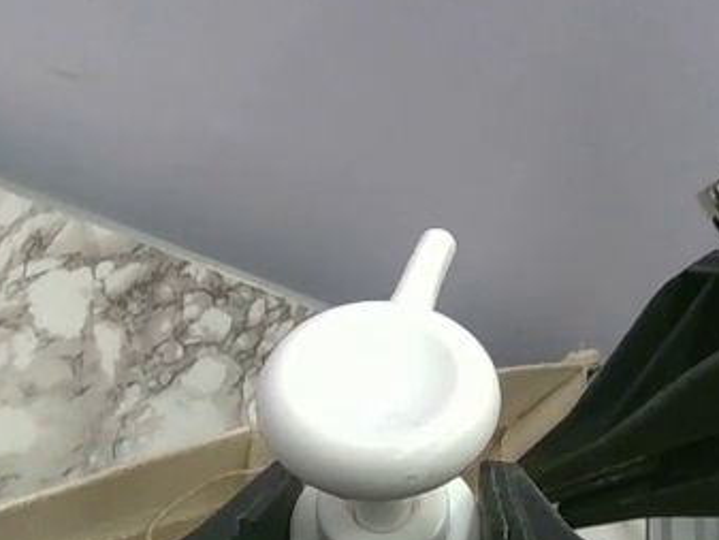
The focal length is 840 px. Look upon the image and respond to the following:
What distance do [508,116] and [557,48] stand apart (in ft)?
0.176

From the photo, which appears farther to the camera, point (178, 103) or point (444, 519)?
point (178, 103)

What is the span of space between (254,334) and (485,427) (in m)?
0.496

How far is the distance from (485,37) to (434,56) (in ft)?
0.109

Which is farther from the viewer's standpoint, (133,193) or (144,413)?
(133,193)

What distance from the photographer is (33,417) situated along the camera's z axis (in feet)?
1.635

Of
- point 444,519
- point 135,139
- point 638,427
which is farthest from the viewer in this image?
point 135,139

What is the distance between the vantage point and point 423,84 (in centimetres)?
52.6

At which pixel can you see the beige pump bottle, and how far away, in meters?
(376, 398), 0.099 meters

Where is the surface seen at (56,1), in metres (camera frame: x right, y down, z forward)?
(-0.183, -0.161, 0.547)

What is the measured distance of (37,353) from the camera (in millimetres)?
527

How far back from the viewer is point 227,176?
0.608 meters

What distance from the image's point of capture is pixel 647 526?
1.906 ft

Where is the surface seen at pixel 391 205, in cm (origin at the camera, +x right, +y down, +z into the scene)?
(2.3, -4.3, 59.3)

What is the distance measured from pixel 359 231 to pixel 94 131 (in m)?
0.193

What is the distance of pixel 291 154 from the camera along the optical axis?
58.5 cm

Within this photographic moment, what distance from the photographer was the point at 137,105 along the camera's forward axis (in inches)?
23.03

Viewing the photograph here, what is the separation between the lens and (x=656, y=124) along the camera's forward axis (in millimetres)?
505
